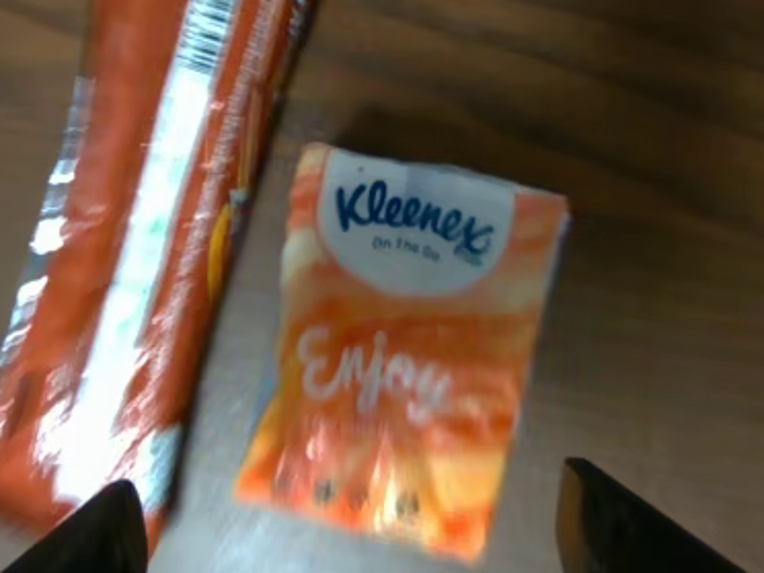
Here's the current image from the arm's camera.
Lateral shift needed to align the end effector with the orange plastic packet at pixel <424, 241> (cm)?
right by 1.7
Give the along-axis distance from the fingertip plane to the orange plastic packet at pixel <424, 241>. Measure in cm. Just the number.
4.5
